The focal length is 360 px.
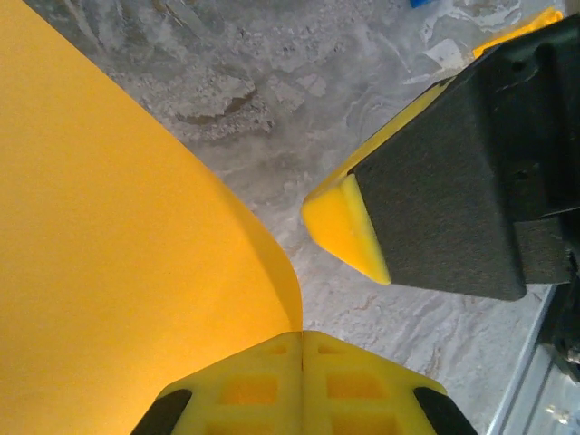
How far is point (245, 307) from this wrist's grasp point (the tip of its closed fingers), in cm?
6.9

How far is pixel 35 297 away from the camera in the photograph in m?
0.12

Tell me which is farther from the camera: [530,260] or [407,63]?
[407,63]

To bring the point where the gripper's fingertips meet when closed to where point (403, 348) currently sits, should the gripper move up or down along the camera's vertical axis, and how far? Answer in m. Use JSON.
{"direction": "down", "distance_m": 0.042}

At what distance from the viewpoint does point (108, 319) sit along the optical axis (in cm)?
12.8

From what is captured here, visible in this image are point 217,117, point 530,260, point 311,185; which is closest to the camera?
point 530,260

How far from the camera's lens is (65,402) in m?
0.12

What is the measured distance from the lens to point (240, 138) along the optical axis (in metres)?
0.16

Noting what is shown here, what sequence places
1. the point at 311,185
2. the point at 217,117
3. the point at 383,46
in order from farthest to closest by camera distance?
the point at 383,46 > the point at 311,185 > the point at 217,117

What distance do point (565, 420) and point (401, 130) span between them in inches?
13.77

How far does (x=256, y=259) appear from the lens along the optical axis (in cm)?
16.4

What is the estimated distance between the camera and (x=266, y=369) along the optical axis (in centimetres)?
7.1

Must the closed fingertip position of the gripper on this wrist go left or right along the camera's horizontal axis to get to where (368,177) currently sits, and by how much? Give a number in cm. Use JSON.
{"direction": "right", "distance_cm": 1.9}

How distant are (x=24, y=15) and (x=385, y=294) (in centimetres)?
20.2

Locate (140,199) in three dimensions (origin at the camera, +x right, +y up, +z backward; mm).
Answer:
(-60, 7, -138)

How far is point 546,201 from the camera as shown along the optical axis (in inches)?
3.52

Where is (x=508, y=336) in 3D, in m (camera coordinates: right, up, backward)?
(0.159, -0.088, -0.262)

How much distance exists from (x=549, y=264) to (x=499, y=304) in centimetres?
18.8

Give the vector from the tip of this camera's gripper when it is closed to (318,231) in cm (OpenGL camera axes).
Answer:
(0.7, 3.0, -3.3)

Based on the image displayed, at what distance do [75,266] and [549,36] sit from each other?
0.15 metres

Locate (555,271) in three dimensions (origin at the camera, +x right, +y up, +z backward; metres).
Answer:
(0.070, -0.014, -0.094)

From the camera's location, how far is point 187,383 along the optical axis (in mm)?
65

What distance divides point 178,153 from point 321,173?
7.1cm

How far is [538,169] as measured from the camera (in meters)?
0.09

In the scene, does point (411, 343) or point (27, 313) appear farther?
point (411, 343)

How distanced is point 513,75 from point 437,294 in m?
0.17

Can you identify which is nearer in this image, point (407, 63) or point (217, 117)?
point (217, 117)
